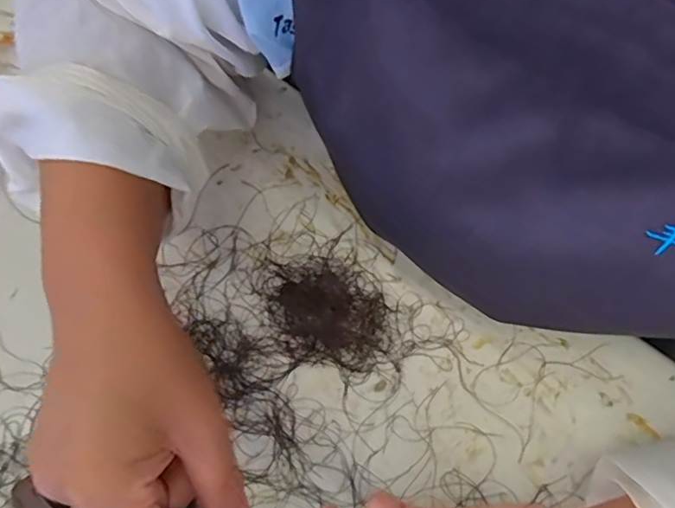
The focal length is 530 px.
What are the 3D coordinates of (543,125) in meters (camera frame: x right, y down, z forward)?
(0.076, -0.046, 0.195)

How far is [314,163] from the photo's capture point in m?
0.387

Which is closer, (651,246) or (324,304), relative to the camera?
(651,246)

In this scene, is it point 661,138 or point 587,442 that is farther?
point 587,442

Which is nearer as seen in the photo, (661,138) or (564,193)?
(661,138)

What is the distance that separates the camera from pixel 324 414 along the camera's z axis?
1.085ft

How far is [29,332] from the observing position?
0.380 metres

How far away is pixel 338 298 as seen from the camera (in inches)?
13.73

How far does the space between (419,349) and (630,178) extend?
177 mm

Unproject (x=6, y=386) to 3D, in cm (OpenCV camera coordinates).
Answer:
(-21.8, 9.0, 36.9)

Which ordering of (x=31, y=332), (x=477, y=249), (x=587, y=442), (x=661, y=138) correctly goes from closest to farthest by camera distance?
(x=661, y=138) < (x=477, y=249) < (x=587, y=442) < (x=31, y=332)

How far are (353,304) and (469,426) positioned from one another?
0.353ft

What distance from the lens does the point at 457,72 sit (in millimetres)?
205

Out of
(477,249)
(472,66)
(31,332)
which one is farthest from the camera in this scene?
(31,332)

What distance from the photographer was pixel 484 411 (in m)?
0.315

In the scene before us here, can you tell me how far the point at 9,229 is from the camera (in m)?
0.409

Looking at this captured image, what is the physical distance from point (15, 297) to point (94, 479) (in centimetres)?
23.9

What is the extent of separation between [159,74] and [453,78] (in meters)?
0.171

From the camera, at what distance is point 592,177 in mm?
199

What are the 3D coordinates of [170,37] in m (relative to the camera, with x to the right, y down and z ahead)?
(-0.085, -0.111, 0.306)

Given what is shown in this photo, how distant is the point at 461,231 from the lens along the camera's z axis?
9.85 inches

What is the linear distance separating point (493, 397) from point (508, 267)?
0.354 ft

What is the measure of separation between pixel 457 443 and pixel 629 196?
0.609 feet
